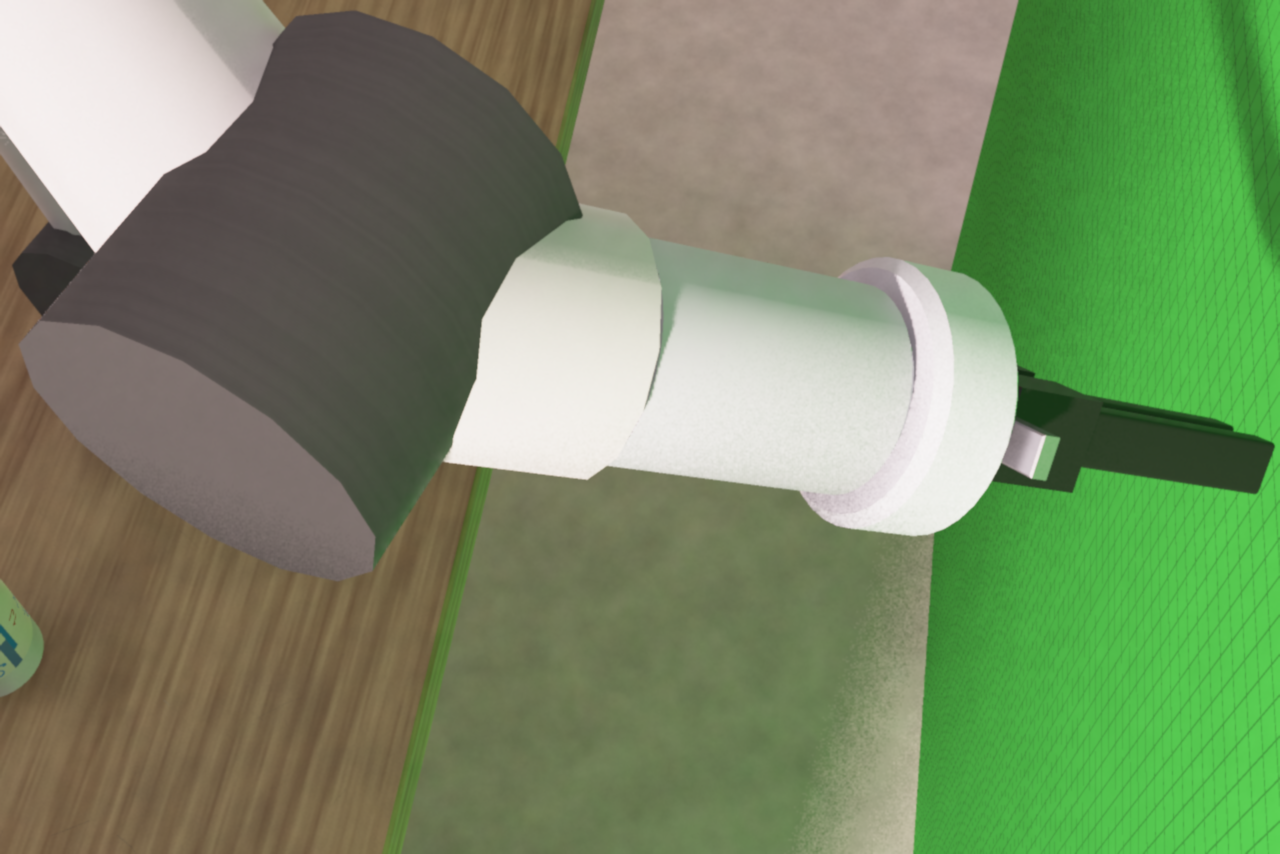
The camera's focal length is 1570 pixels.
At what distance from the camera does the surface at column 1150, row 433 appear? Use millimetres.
458 millimeters
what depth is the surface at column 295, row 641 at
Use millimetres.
723 millimeters
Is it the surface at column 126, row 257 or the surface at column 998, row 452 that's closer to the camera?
The surface at column 126, row 257
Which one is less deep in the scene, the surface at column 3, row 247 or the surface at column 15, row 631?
The surface at column 15, row 631
